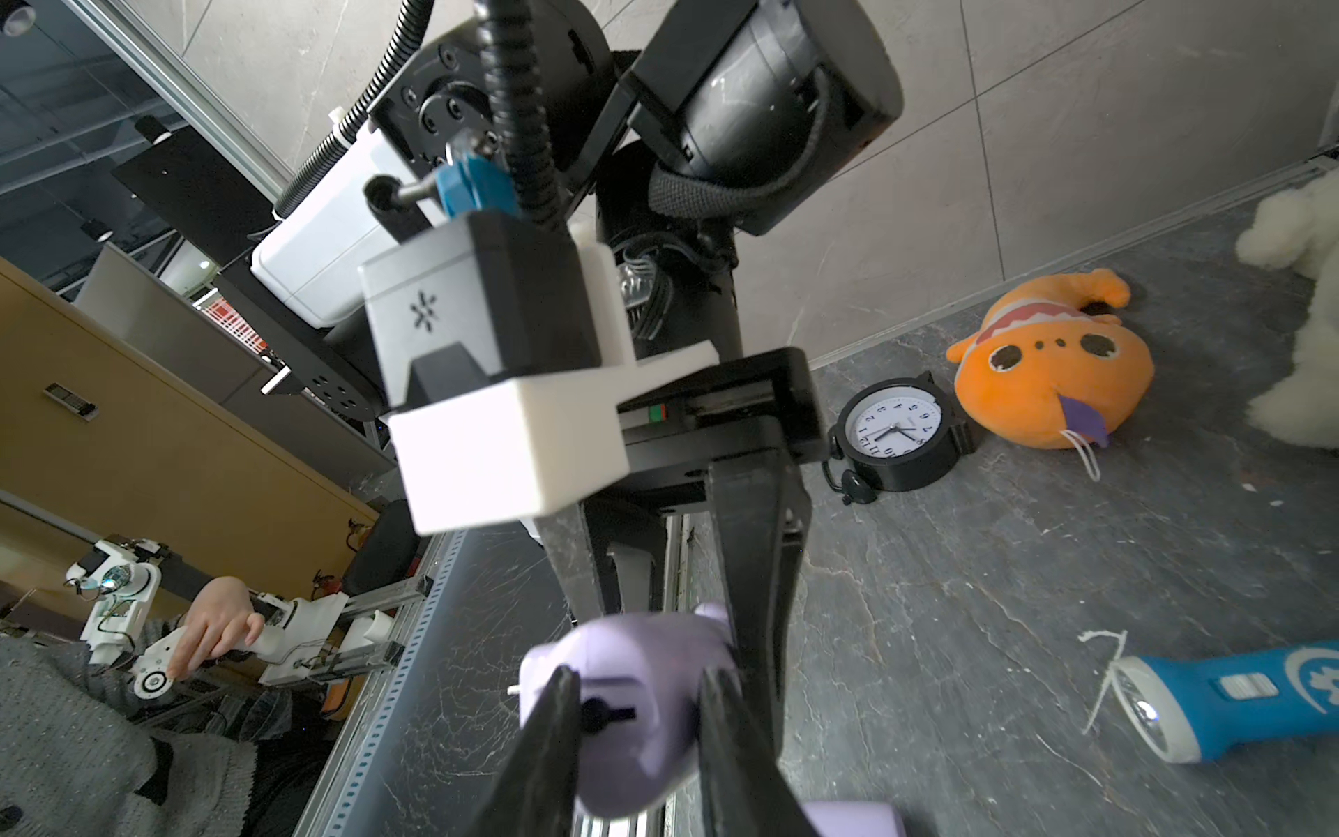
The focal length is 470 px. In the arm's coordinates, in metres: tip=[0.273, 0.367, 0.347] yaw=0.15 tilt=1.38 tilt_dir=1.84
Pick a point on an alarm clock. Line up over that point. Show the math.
Alarm clock: pixel (899, 434)
Where the gripper would land: (672, 705)
Offset right in the picture: about 0.105 m
Offset up in the picture: about 0.298 m
Picture right, in the arm's axes = (cos(yaw), sin(yaw)) = (cos(0.15), sin(0.15)) = (0.989, 0.149)
Picture up, in the arm's axes = (-sin(yaw), cos(yaw)) = (-0.149, 0.989)
Move = offset right * picture right + offset up * picture up = 0.105 * (0.989, 0.149) + 0.298 * (-0.149, 0.989) = (0.059, 0.310) m
Target = tip + move = (0.273, 0.367) + (0.059, 0.310) = (0.332, 0.677) m
Distance to move = sqrt(0.059^2 + 0.310^2) = 0.316 m
Lined up before the move (within 0.02 m)? 0.316 >= 0.02, so no
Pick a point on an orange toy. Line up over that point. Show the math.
Orange toy: pixel (1053, 379)
Where the gripper would land: (672, 705)
Offset right in the picture: about 0.204 m
Offset up in the picture: about 0.243 m
Picture right, in the arm's axes = (cos(yaw), sin(yaw)) = (cos(0.15), sin(0.15)) = (0.989, 0.149)
Picture up, in the arm's axes = (-sin(yaw), cos(yaw)) = (-0.149, 0.989)
Move = offset right * picture right + offset up * picture up = 0.204 * (0.989, 0.149) + 0.243 * (-0.149, 0.989) = (0.166, 0.271) m
Target = tip + move = (0.273, 0.367) + (0.166, 0.271) = (0.439, 0.638) m
Distance to move = sqrt(0.166^2 + 0.271^2) = 0.318 m
Lined up before the move (within 0.02 m)? 0.318 >= 0.02, so no
